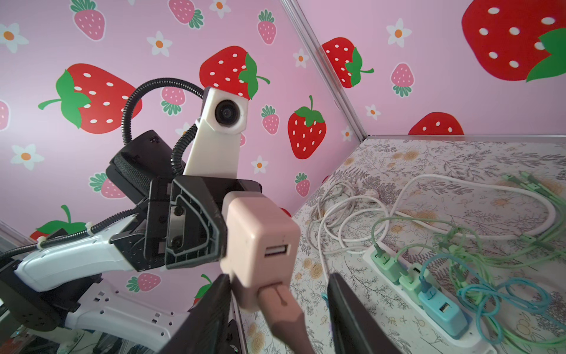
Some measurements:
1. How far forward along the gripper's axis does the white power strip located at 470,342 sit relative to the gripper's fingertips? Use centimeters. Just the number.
7.3
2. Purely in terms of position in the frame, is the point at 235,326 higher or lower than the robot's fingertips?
lower
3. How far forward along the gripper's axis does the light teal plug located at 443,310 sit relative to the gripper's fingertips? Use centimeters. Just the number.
8.9
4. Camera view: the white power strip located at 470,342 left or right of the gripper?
right
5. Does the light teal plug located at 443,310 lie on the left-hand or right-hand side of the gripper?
right
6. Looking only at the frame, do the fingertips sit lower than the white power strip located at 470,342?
no
